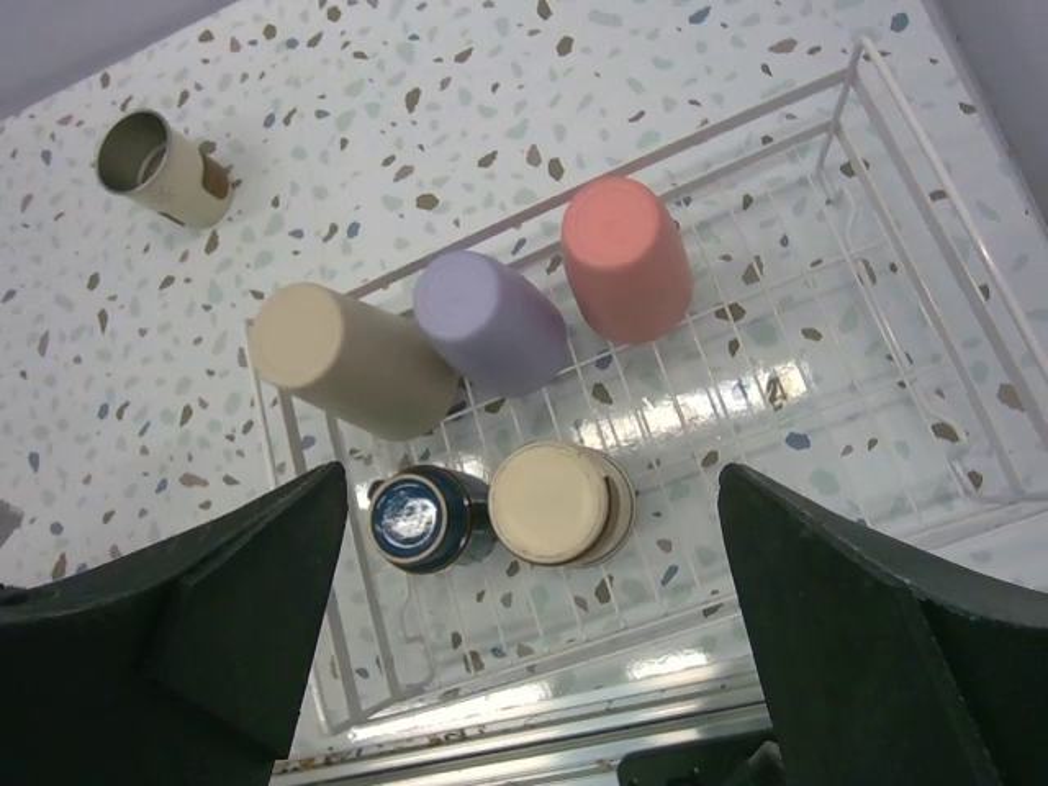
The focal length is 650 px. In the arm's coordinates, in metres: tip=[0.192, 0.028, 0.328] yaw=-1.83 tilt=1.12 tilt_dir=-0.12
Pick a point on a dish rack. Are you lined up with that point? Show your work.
Dish rack: pixel (870, 102)
Going straight down, the gripper lands at: (660, 528)
Gap right in the image: about 0.138 m
Gap up in the image: about 0.233 m
Image right, in the arm's axes = (cos(yaw), sin(yaw)) = (cos(-1.83), sin(-1.83)) = (-0.256, -0.967)
Image up, in the arm's axes = (-sin(yaw), cos(yaw)) = (0.967, -0.256)
Move = gap right * image right + gap up * image up = 0.138 * (-0.256, -0.967) + 0.233 * (0.967, -0.256) = (0.190, -0.193) m
Goal = tip + move = (0.192, 0.028) + (0.190, -0.193) = (0.382, -0.165) m
Length of the move = sqrt(0.190^2 + (-0.193)^2) = 0.271 m
Lined up (within 0.02 m)? 0.271 >= 0.02, so no
